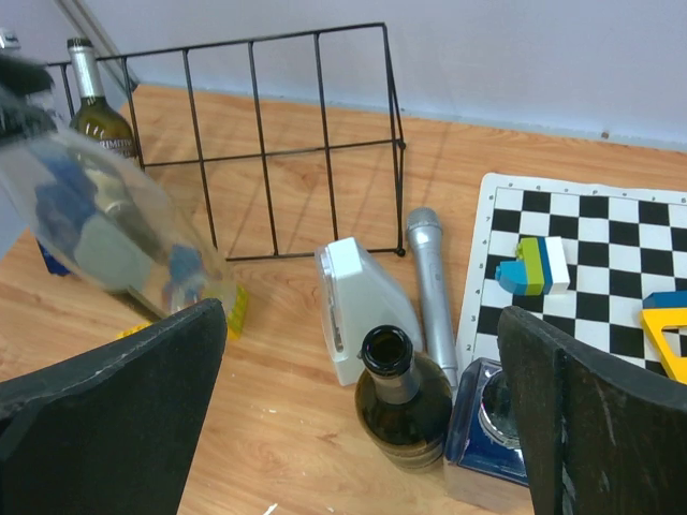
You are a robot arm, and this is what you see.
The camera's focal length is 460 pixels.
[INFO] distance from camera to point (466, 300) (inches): 22.1
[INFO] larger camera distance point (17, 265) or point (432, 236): point (17, 265)
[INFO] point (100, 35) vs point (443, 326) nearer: point (443, 326)
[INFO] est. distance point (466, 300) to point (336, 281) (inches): 9.2
